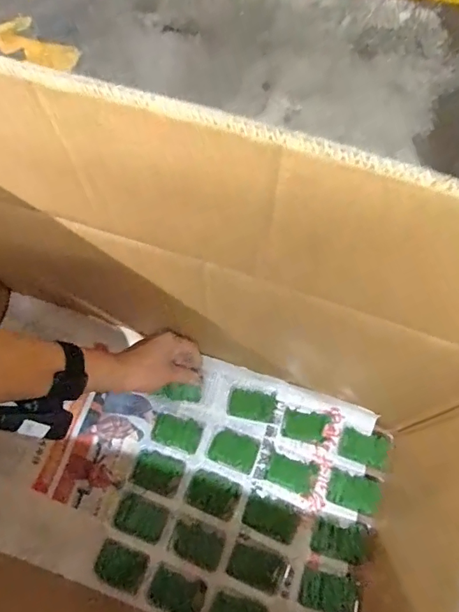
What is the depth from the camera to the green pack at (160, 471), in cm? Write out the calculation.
Edge pixels: (135, 464), (180, 481)
Actual span parallel to the image plane ≈ 6.2 cm
Span in pixels = sqrt((180 - 135)^2 + (481 - 464)^2) = 48 px
Focal length ≈ 440 px
Distance = focal length * actual span / span in pixels = 440 * 6.2 / 48 = 56.8 cm
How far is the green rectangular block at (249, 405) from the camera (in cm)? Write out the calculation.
Edge pixels: (228, 401), (275, 408)
Actual span parallel to the image plane ≈ 6.5 cm
Span in pixels = sqrt((275 - 228)^2 + (408 - 401)^2) = 48 px
Distance = focal length * actual span / span in pixels = 440 * 6.5 / 48 = 59.6 cm
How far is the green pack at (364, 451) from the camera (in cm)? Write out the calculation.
Edge pixels: (340, 438), (388, 454)
Actual span parallel to the image plane ≈ 6.5 cm
Span in pixels = sqrt((388 - 340)^2 + (454 - 438)^2) = 51 px
Distance = focal length * actual span / span in pixels = 440 * 6.5 / 51 = 56.1 cm
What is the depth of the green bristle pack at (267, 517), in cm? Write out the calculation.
Edge pixels: (245, 506), (296, 529)
Actual span parallel to the image plane ≈ 6.9 cm
Span in pixels = sqrt((296 - 245)^2 + (529 - 506)^2) = 56 px
Distance = focal length * actual span / span in pixels = 440 * 6.9 / 56 = 54.2 cm
